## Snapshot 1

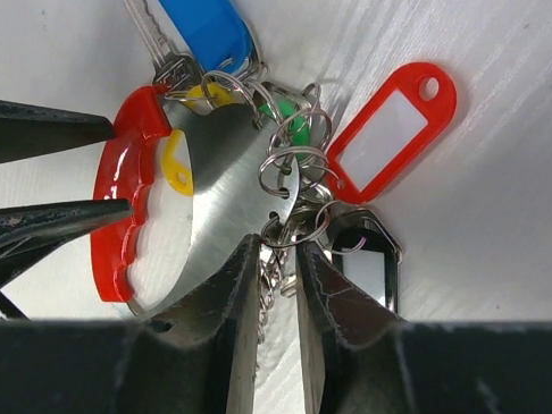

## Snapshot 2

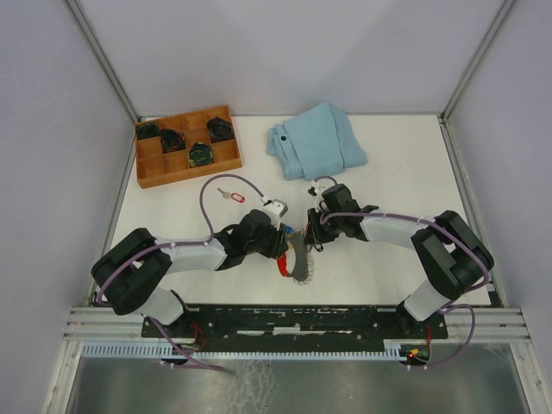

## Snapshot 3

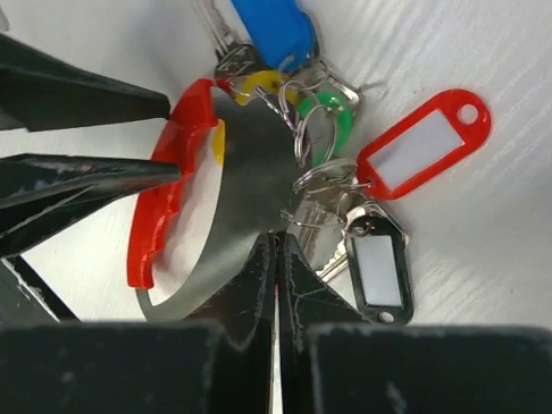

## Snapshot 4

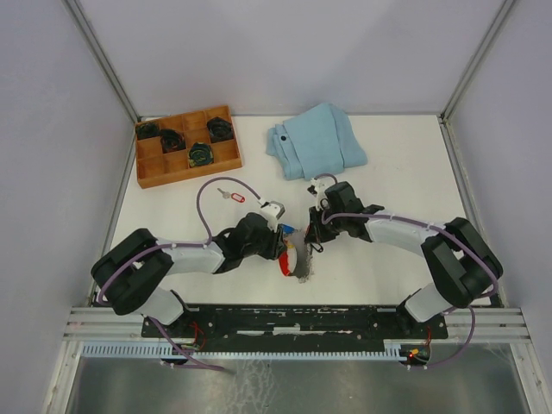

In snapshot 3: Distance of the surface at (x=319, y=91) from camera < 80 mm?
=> No.
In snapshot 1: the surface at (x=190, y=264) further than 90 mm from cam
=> Yes.
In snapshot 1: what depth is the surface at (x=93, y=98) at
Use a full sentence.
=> The picture puts the surface at (x=93, y=98) at a depth of 184 mm.
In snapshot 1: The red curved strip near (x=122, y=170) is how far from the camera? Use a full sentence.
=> The camera is separated from the red curved strip near (x=122, y=170) by 180 mm.
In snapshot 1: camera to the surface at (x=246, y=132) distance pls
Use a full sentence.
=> Relative to the camera, the surface at (x=246, y=132) sits at a depth of 147 mm.
